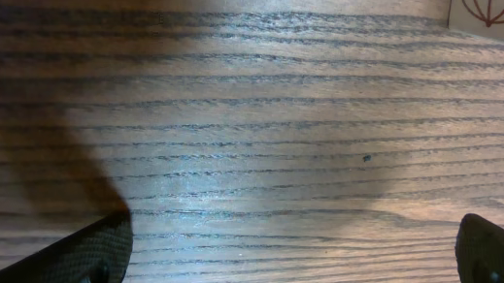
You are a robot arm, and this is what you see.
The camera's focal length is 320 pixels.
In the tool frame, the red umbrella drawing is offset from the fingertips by 0.055 m to the right, 0.063 m up and 0.015 m forward.
